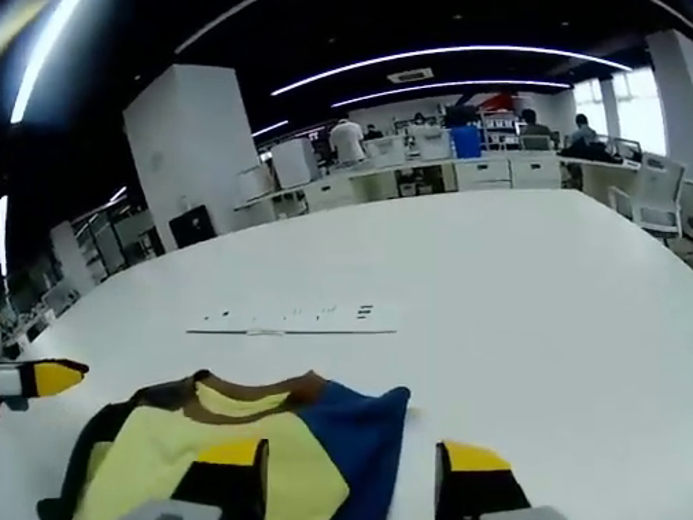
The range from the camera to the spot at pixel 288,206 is 3.1 m.
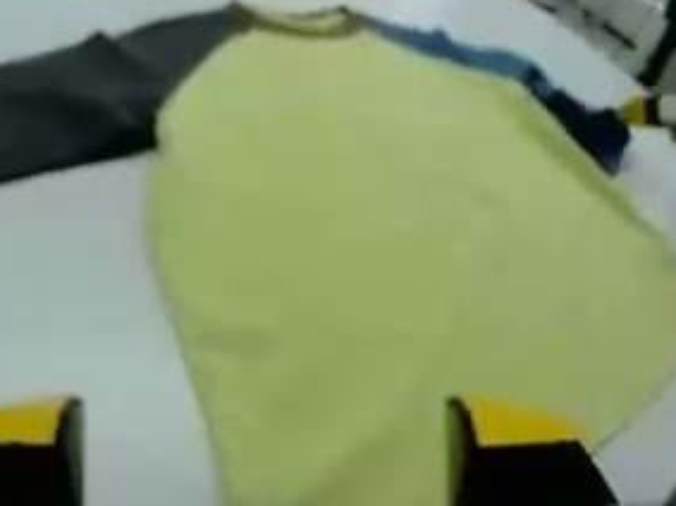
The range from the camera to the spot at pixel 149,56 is 0.3 m.
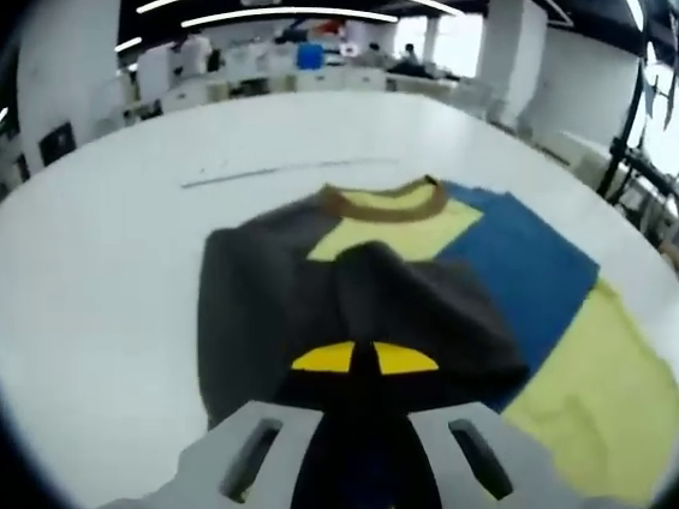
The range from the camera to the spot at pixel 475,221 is 0.2 m.
